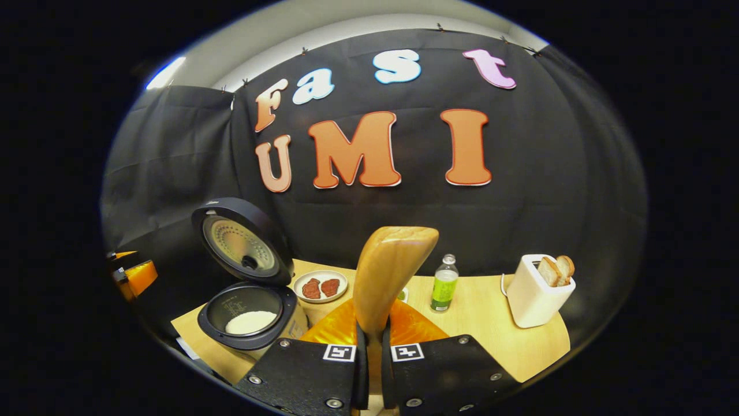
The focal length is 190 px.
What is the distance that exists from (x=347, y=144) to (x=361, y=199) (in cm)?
23.6

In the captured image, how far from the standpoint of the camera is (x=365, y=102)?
0.570m

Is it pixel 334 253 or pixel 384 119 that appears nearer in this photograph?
pixel 384 119

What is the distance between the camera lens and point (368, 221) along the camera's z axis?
0.694 meters

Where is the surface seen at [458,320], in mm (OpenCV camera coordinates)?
(233, 324, 367)

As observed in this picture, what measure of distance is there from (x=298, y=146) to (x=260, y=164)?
27.7cm

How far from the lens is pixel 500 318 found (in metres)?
0.324

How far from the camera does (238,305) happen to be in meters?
0.317

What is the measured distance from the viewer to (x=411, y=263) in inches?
3.02

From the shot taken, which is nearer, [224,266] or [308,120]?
[224,266]

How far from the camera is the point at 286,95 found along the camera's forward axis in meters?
0.650

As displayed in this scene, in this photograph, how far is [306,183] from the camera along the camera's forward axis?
29.02 inches

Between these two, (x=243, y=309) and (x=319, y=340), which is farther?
(x=243, y=309)

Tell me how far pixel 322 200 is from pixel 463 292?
65.4 cm

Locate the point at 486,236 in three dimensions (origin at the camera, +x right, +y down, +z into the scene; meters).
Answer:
(0.416, 0.097, 0.562)

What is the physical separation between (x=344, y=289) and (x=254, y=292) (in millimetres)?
297

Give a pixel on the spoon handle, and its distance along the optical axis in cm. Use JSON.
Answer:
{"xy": [392, 271], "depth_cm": 7.7}

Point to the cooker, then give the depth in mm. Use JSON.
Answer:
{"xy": [248, 318], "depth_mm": 315}

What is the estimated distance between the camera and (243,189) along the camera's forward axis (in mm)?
849

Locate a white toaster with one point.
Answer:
(537, 292)

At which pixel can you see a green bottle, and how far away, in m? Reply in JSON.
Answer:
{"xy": [443, 284], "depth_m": 0.384}
